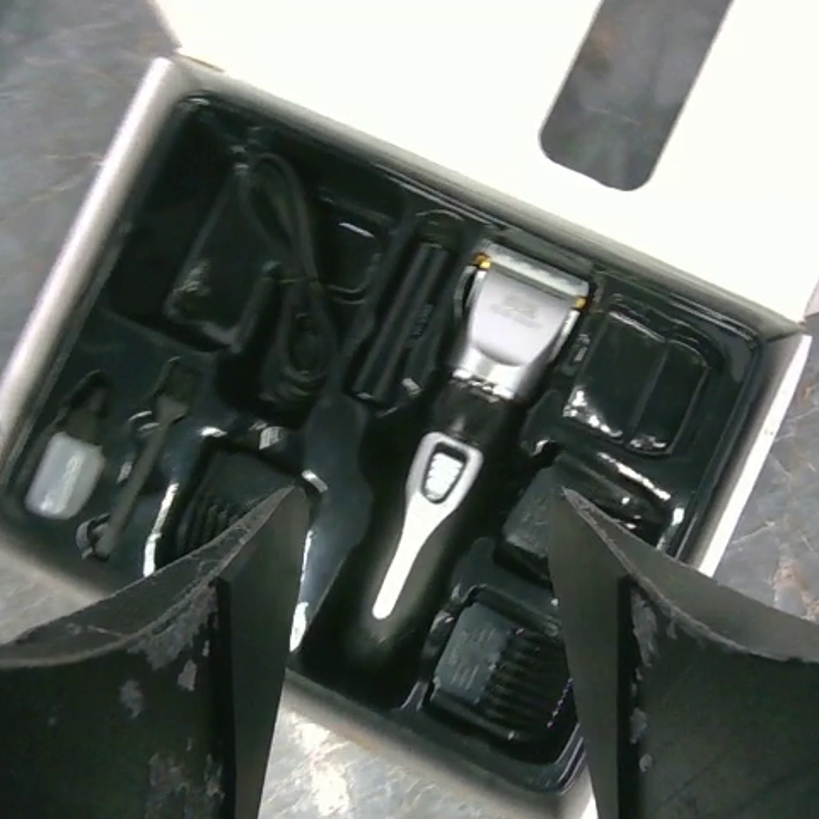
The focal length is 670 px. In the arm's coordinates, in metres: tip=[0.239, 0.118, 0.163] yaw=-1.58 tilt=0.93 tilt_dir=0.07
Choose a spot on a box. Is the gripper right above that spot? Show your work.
Box: pixel (724, 238)
Where the gripper would land: (456, 483)
Gap right in the picture ≈ 0.098 m
Gap up in the picture ≈ 0.089 m
Picture right, in the arm's axes = (cos(yaw), sin(yaw)) = (cos(-1.58), sin(-1.58)) = (-0.009, -1.000)
Picture up, in the arm's axes = (-sin(yaw), cos(yaw)) = (1.000, -0.009)
Move = gap right * picture right + gap up * picture up = 0.098 * (-0.009, -1.000) + 0.089 * (1.000, -0.009) = (0.088, -0.099) m
Target = tip + move = (0.239, 0.118) + (0.088, -0.099) = (0.327, 0.019) m
Distance to move = sqrt(0.088^2 + (-0.099)^2) = 0.132 m
Lined up (within 0.02 m)? 0.132 >= 0.02, so no
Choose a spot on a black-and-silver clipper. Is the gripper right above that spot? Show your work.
Black-and-silver clipper: pixel (524, 306)
Where the gripper would land: (456, 483)
Gap right in the picture ≈ 0.026 m
Gap up in the picture ≈ 0.069 m
Picture right, in the arm's axes = (cos(yaw), sin(yaw)) = (cos(-1.58), sin(-1.58)) = (-0.009, -1.000)
Picture up, in the arm's axes = (-sin(yaw), cos(yaw)) = (1.000, -0.009)
Move = gap right * picture right + gap up * picture up = 0.026 * (-0.009, -1.000) + 0.069 * (1.000, -0.009) = (0.069, -0.027) m
Target = tip + move = (0.239, 0.118) + (0.069, -0.027) = (0.308, 0.091) m
Distance to move = sqrt(0.069^2 + (-0.027)^2) = 0.074 m
Lined up (within 0.02 m)? 0.074 >= 0.02, so no
